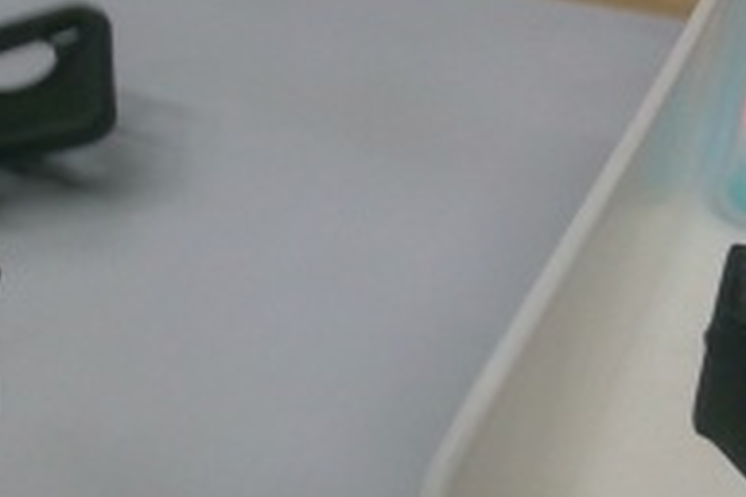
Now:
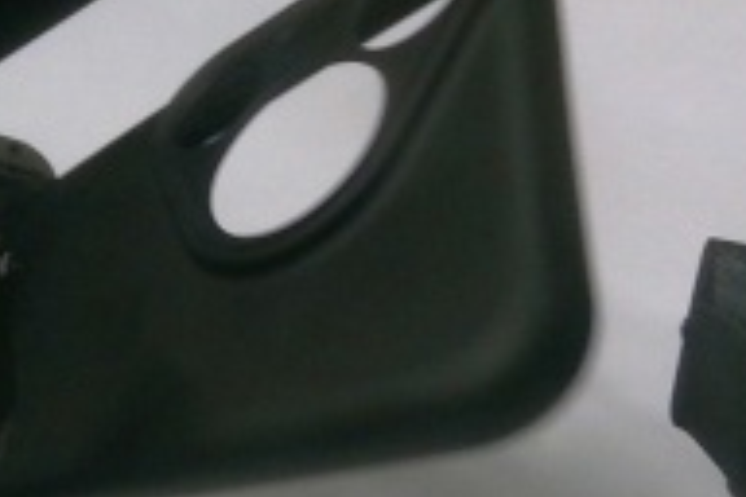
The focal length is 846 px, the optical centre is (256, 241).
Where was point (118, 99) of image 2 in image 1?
out of view
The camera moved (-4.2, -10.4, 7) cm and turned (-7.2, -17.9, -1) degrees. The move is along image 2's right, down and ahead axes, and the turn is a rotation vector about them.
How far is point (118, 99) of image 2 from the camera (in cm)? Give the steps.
In image 1: out of view, so can't triangulate
Depth by eye ≈ 43.5 cm
